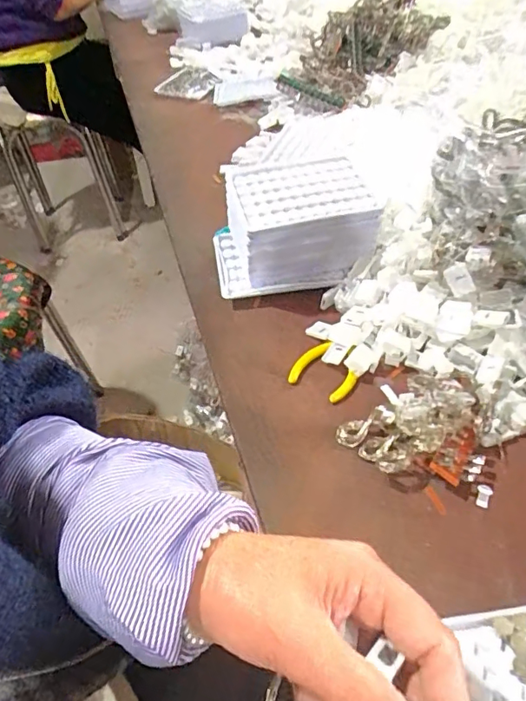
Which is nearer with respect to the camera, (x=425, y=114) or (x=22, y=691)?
(x=22, y=691)

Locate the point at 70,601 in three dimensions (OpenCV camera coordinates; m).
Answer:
(-0.097, 0.127, 0.256)

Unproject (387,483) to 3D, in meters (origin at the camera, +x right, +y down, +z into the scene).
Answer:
(0.089, 0.096, 0.362)

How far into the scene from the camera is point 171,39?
1155mm

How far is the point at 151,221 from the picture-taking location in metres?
2.150

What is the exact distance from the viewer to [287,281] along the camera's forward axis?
493 millimetres

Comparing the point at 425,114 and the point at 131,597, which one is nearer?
the point at 131,597

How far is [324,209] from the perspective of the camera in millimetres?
451

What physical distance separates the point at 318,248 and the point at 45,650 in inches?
14.43

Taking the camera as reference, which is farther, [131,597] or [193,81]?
[193,81]

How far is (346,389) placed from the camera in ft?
1.380

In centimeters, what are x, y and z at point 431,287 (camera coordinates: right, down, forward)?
(15.5, -5.8, 46.4)

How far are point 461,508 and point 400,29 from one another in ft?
2.651

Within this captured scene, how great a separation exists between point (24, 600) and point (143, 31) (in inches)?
52.48

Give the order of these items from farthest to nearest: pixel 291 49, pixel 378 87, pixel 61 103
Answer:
pixel 61 103, pixel 291 49, pixel 378 87

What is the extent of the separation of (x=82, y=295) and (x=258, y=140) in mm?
1256

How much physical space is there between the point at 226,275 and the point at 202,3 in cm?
98.2

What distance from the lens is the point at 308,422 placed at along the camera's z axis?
1.309 feet

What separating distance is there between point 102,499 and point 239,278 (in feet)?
0.927

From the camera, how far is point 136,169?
2.052 meters

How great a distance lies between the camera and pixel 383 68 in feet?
2.658

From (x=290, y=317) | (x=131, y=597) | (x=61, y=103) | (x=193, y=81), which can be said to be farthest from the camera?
(x=61, y=103)

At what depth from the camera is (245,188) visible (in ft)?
1.593
